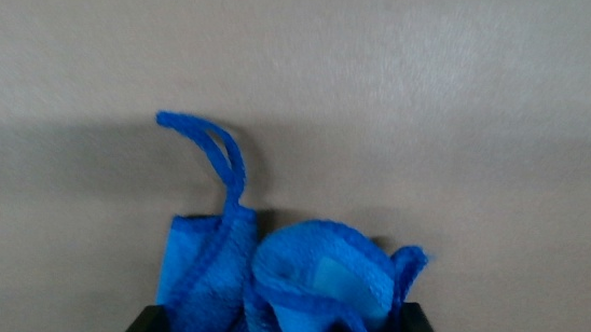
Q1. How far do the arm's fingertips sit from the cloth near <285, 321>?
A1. 4.0 cm.

